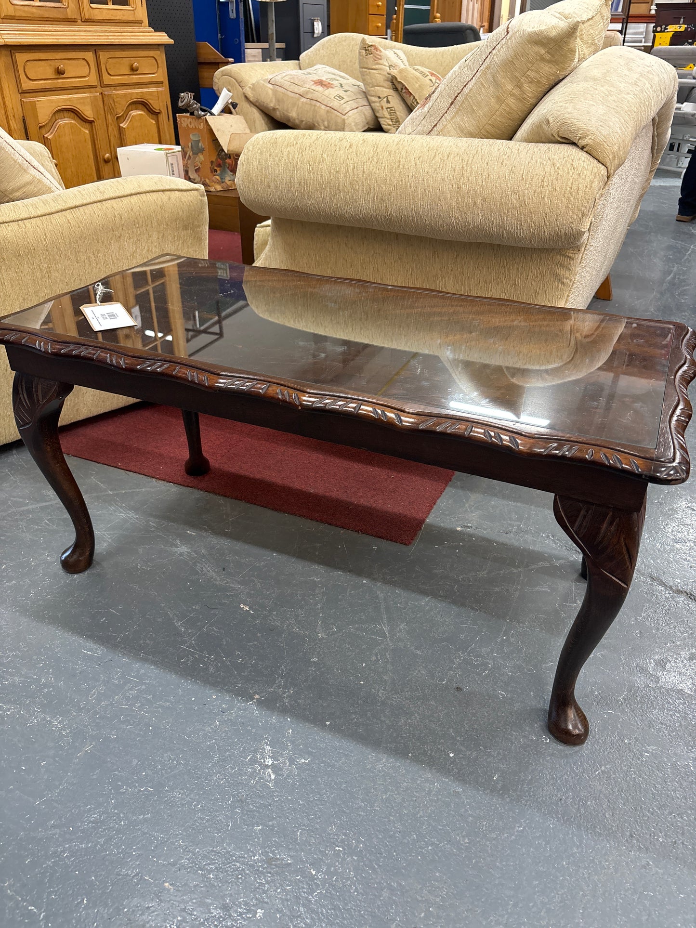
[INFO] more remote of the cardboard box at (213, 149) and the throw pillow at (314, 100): the cardboard box
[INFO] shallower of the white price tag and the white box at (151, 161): the white price tag
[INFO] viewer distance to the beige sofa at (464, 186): 1.9 meters
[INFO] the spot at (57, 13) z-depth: 3.2 meters
